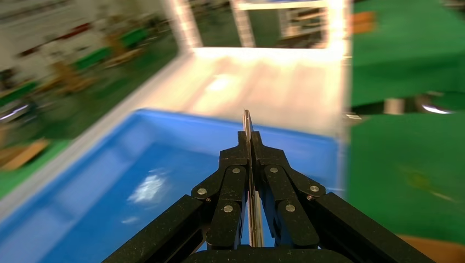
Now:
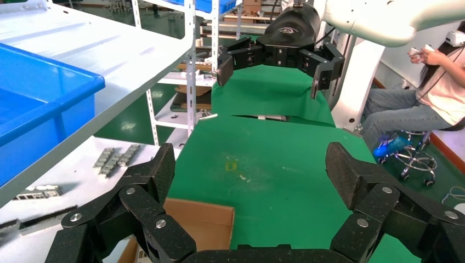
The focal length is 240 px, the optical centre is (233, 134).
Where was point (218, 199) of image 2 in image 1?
[423, 227]
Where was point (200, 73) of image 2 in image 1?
hidden
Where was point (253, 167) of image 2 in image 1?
[450, 182]
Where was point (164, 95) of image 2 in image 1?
hidden
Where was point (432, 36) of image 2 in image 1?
out of view
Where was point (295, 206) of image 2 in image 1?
out of view
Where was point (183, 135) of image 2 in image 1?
hidden
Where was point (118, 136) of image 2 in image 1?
hidden
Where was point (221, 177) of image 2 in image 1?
[411, 197]
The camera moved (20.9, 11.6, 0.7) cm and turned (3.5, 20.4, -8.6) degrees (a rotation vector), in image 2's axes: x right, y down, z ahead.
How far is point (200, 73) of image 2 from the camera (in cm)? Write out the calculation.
In image 1: hidden, so can't triangulate
Depth by eye: about 173.9 cm
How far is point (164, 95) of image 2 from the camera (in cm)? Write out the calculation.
In image 1: hidden, so can't triangulate
Depth by eye: about 295.6 cm
